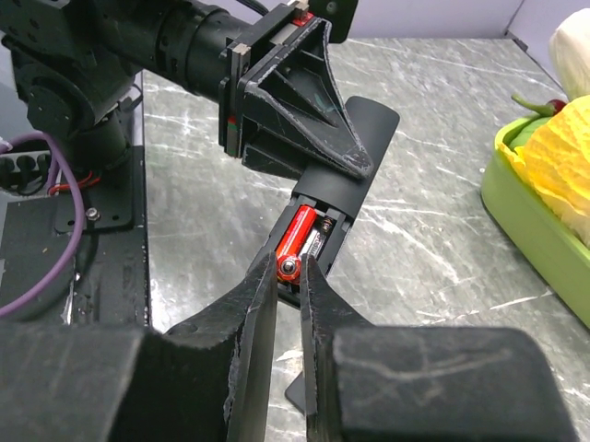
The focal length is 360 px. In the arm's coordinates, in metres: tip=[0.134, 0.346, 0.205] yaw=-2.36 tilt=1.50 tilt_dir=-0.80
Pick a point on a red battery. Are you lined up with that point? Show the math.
Red battery: pixel (296, 241)
Spot straight below the gripper: (287, 270)
Offset right in the image ≈ 0.005 m
Offset up in the image ≈ 0.023 m
Image right, in the arm's axes = (cos(yaw), sin(yaw)) = (cos(-2.36), sin(-2.36)) = (-0.710, -0.704)
Image up, in the arm's axes = (-sin(yaw), cos(yaw)) = (0.704, -0.710)
Move = offset right × image right + offset up × image up = 0.005 × (-0.710, -0.704) + 0.023 × (0.704, -0.710) = (0.013, -0.020) m
Goal = tip + move = (0.134, 0.346) + (0.013, -0.020) = (0.147, 0.326) m
Length of the move = √(0.013² + (-0.020)²) = 0.024 m
Lined up (within 0.02 m)? 0.024 ≥ 0.02, so no
